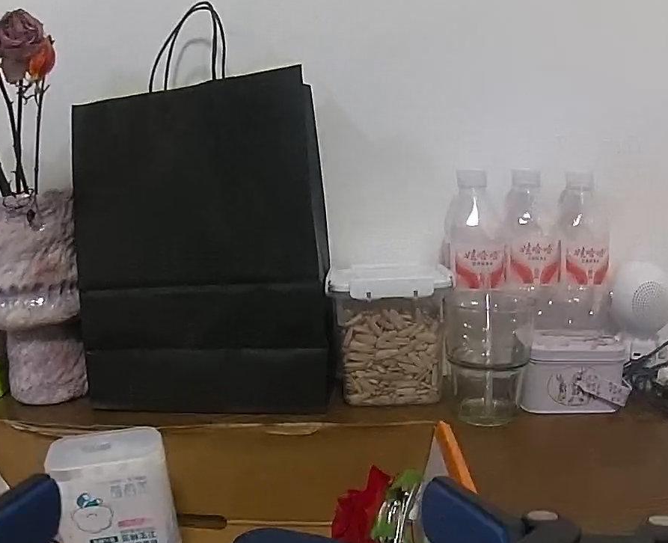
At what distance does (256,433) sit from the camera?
0.32 m

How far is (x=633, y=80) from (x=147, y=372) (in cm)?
65.7

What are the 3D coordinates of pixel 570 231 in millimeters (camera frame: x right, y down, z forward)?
(261, -50, 574)

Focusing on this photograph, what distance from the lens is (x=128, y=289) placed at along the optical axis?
0.54m

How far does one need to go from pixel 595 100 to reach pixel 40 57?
0.58 metres

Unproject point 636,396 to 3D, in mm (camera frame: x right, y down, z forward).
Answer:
(327, 119, 518)

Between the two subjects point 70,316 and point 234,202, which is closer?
point 234,202

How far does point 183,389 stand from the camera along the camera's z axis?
54.0cm

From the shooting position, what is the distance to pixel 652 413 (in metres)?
0.47

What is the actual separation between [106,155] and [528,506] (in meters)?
0.50

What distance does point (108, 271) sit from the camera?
0.54 meters

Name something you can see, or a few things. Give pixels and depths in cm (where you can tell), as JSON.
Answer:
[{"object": "glass", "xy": [486, 358]}, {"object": "tin", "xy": [572, 373], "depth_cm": 49.3}, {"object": "seed jar", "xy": [389, 339], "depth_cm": 52.8}, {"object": "cotton swab tub", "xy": [116, 500], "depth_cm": 24.9}]

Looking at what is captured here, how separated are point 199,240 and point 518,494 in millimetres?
366

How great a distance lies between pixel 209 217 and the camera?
52.6 centimetres

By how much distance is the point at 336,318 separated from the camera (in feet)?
1.77

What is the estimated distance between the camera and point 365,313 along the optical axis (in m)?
0.53

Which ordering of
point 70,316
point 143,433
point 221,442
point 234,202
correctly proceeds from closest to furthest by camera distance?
1. point 143,433
2. point 221,442
3. point 234,202
4. point 70,316

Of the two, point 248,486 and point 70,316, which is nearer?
point 248,486
